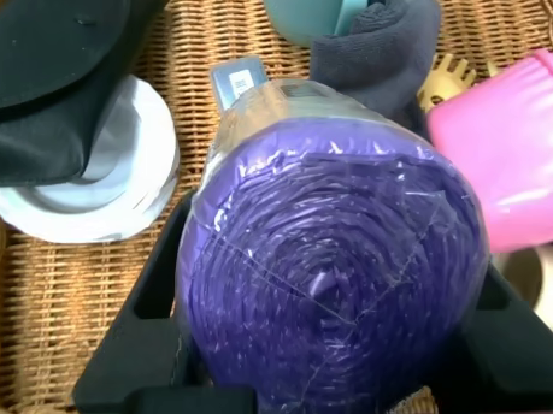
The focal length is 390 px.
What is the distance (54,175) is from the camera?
169 mm

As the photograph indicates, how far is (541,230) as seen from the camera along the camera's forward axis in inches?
6.50

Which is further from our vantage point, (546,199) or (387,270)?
(546,199)

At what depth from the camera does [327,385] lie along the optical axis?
7.2 centimetres

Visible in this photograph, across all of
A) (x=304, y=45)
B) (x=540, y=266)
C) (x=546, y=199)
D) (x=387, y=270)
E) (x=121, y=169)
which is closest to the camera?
(x=387, y=270)

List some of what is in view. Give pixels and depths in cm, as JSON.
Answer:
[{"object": "white lid", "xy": [140, 152], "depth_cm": 21.4}, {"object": "black case", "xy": [25, 90], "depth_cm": 16.5}]

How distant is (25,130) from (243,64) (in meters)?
0.134

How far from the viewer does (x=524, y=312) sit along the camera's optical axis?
82 millimetres

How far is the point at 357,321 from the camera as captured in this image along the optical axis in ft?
0.227

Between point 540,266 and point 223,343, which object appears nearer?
point 223,343

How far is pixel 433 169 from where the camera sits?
65 millimetres

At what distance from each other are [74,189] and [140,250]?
51 millimetres

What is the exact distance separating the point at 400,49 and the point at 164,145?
0.130 m

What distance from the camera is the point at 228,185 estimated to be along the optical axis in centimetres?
6.4

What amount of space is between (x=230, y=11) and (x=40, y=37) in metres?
0.132

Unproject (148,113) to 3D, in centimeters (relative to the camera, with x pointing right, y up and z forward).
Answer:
(-7.1, 5.2, 21.6)

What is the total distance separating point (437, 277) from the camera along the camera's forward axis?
70 millimetres

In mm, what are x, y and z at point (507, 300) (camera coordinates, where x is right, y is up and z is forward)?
(51, -20, 85)
